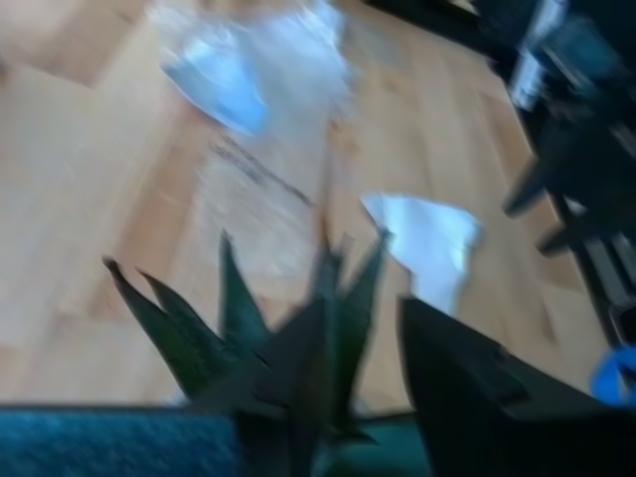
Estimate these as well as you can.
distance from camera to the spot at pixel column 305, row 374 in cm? I'd estimate 6.8 cm.
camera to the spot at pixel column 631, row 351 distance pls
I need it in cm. Roughly 25.7 cm.
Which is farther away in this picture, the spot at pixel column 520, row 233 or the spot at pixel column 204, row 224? The spot at pixel column 520, row 233 is the more distant one.
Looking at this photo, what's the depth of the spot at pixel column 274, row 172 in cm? 29.9 cm from the camera.
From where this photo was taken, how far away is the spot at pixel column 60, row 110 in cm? Its depth is about 26.5 cm.
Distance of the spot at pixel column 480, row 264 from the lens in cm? The spot at pixel column 480, row 264 sits about 32.1 cm away.
